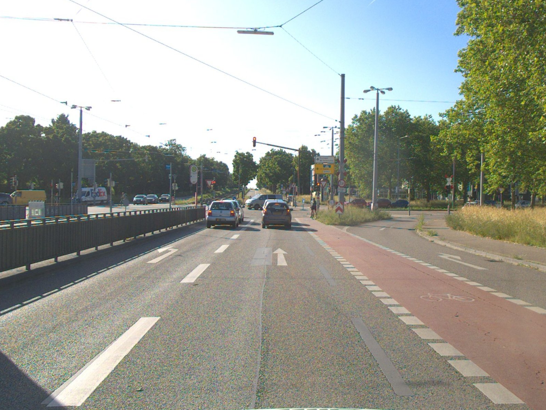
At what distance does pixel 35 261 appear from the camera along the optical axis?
448 inches

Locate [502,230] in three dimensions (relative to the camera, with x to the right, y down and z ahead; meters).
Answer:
(9.38, 0.99, 22.40)

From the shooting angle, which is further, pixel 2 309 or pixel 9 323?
pixel 2 309

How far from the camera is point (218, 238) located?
75.5ft

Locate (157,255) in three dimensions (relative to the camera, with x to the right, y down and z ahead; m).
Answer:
(-3.17, 1.33, 15.39)

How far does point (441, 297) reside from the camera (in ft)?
30.3

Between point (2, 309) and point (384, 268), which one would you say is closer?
point (2, 309)

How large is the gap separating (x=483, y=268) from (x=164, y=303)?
342 inches

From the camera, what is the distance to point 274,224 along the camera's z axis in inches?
1243

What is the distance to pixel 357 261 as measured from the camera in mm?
14746

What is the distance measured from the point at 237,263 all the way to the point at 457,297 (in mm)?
5940

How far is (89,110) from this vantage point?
77.4m

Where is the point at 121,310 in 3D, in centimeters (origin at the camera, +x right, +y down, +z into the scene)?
(-216, 143, 799)

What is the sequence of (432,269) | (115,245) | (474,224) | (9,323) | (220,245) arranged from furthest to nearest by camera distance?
1. (474,224)
2. (220,245)
3. (115,245)
4. (432,269)
5. (9,323)

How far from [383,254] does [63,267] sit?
9293mm

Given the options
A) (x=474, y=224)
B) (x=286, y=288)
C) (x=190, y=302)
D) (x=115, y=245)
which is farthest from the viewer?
(x=474, y=224)

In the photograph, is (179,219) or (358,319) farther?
(179,219)

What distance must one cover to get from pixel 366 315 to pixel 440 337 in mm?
1330

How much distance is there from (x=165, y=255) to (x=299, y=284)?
5969 millimetres

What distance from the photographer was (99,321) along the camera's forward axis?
7263 mm

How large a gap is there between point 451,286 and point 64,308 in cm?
682

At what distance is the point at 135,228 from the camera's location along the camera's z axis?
19.6 metres

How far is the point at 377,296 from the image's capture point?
367 inches
